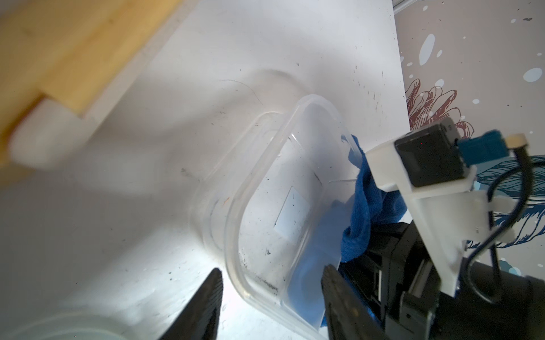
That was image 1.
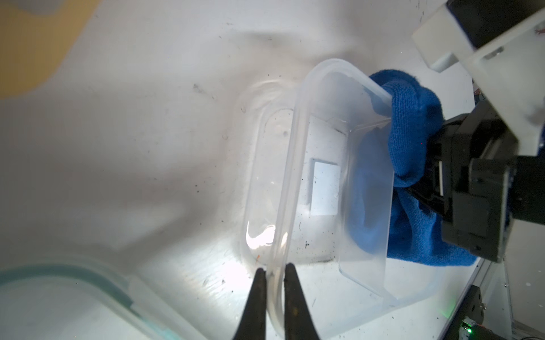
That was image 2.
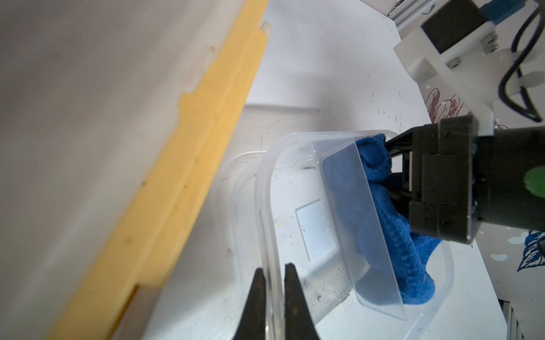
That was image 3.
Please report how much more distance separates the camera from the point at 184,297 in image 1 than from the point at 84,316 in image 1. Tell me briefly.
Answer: About 2.9cm further away.
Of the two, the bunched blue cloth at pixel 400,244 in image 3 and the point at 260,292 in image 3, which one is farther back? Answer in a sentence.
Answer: The bunched blue cloth at pixel 400,244 in image 3 is the more distant one.
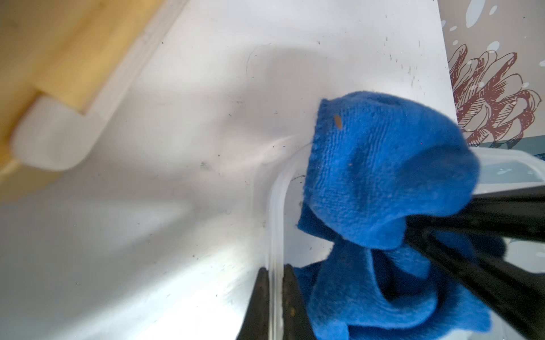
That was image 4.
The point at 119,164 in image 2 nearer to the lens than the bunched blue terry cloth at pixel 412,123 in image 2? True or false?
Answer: true
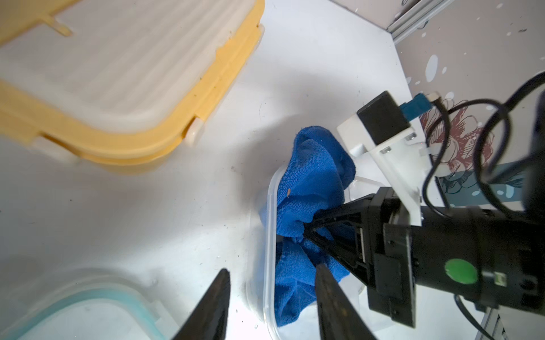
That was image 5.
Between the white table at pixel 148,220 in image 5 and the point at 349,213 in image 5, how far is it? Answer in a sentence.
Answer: The distance is about 16.5cm.
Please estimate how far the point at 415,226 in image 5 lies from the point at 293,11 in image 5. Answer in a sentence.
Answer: They're about 34.9cm apart.
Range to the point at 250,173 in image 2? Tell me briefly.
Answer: Approximately 14.2cm.
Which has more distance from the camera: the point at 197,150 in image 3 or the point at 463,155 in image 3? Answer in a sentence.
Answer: My answer is the point at 463,155 in image 3.
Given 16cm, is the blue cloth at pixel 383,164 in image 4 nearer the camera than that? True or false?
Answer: true
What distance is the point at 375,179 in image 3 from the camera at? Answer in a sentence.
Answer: That's 15.6cm.
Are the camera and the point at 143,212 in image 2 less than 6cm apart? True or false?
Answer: false
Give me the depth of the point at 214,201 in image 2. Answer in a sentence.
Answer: That's 12.9cm.
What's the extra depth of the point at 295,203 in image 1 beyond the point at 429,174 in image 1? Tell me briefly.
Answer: Roughly 9.1cm.
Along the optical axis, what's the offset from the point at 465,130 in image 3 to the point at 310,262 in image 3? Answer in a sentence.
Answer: It's 4.8cm deeper.
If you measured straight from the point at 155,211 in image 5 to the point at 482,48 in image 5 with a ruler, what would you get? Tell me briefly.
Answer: Estimated: 73.5cm.
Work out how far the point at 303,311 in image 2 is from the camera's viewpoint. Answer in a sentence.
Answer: The depth is 6.7cm.
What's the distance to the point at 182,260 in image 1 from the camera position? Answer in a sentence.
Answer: The point at 182,260 in image 1 sits about 12.4cm away.
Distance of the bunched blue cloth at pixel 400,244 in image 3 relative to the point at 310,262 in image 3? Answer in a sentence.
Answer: They're about 7.0cm apart.
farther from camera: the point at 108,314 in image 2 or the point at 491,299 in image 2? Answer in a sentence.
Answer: My answer is the point at 491,299 in image 2.
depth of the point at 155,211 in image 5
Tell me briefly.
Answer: Roughly 15.7cm from the viewpoint.
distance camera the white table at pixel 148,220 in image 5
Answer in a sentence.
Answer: The white table at pixel 148,220 in image 5 sits about 15.3cm away.
